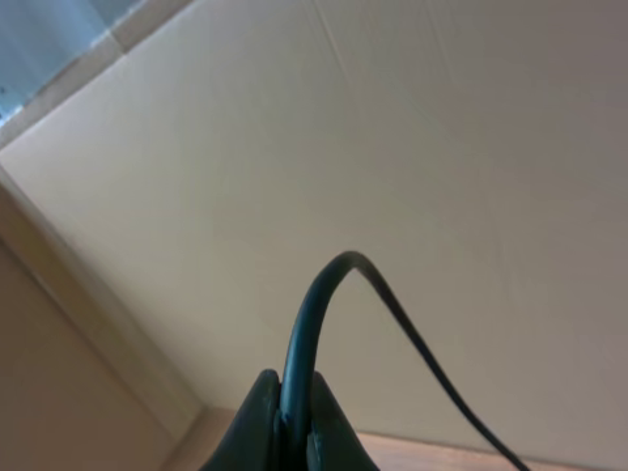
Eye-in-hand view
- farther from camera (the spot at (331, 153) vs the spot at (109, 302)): the spot at (109, 302)
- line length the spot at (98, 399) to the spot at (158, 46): 78.0 cm
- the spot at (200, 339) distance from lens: 87.1 cm
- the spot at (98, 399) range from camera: 91.0 cm
